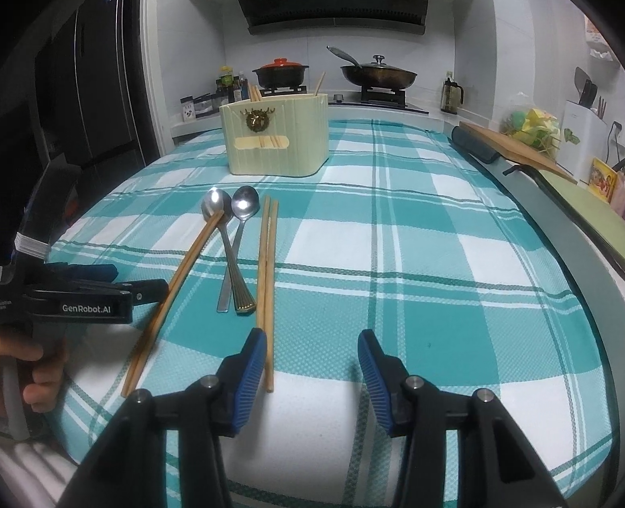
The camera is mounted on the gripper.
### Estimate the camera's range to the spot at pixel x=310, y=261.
Approximately 8.6 inches

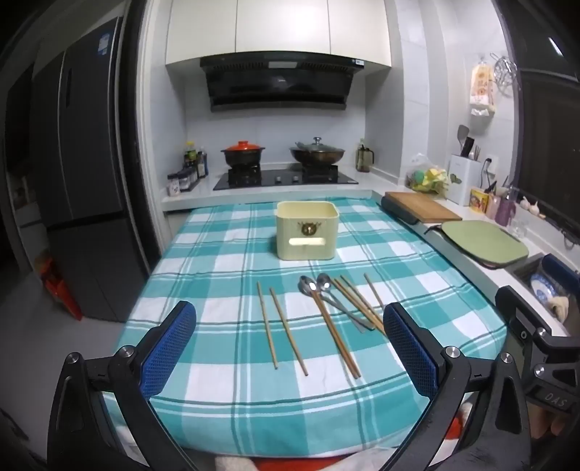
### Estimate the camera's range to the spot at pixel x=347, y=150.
Approximately 59.2 inches

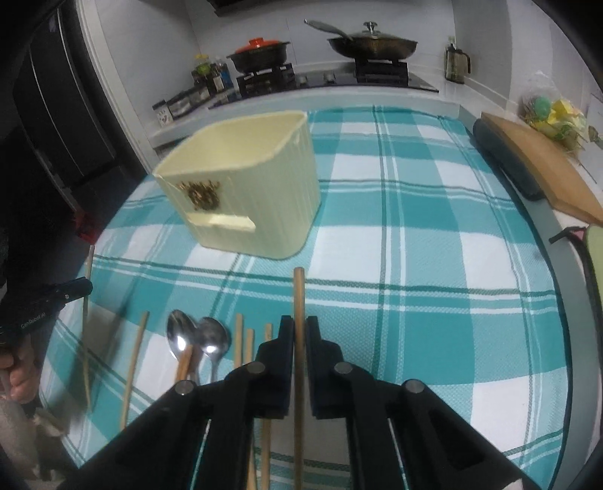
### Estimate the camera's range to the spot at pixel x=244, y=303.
Approximately 9.4 inches

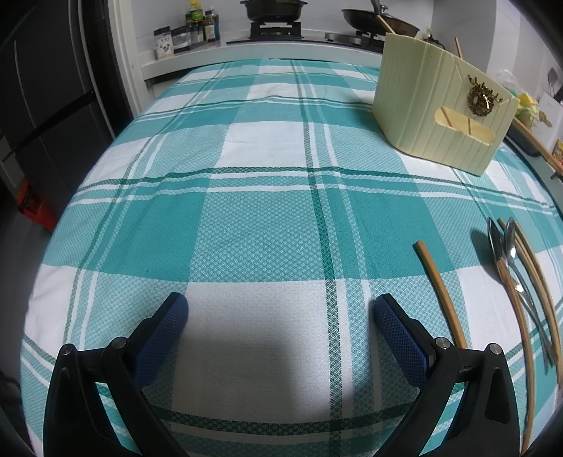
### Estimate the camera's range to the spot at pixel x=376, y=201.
Approximately 6.0 inches

